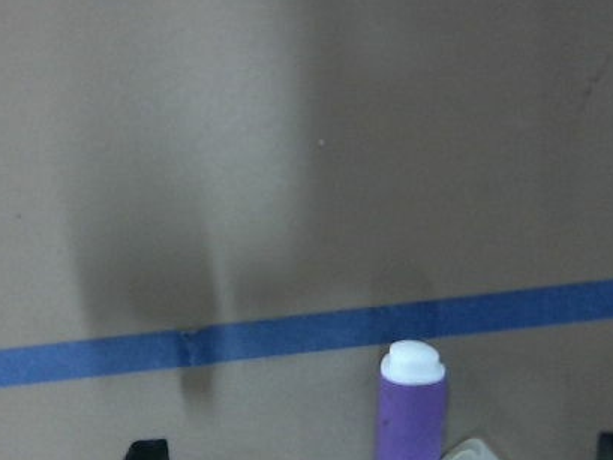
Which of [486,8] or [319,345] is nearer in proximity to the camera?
[486,8]

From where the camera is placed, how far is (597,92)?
0.16 m

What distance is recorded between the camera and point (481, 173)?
16.1 centimetres

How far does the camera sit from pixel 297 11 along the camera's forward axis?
0.15m

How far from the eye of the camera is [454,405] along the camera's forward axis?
175 millimetres

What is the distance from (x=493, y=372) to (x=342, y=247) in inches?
1.93

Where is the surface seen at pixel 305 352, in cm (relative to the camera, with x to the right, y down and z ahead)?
(0.0, 3.0, 17.4)

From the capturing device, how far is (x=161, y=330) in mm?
175

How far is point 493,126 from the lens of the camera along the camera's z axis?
0.16 metres

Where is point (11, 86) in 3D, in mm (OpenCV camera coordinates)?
(-69, -34, 163)

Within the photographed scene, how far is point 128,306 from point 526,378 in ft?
0.33

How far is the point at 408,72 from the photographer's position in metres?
0.16

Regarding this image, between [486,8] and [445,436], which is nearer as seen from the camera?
[486,8]

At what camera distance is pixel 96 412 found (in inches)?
7.11

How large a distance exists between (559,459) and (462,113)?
0.09 metres

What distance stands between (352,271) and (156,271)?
0.05 meters

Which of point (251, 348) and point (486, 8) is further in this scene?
point (251, 348)

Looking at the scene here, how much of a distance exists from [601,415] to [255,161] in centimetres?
10.7

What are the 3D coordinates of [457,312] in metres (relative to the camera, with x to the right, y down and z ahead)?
(0.037, 0.020, 0.170)

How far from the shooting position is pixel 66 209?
0.17m

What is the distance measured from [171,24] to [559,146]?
0.09 m
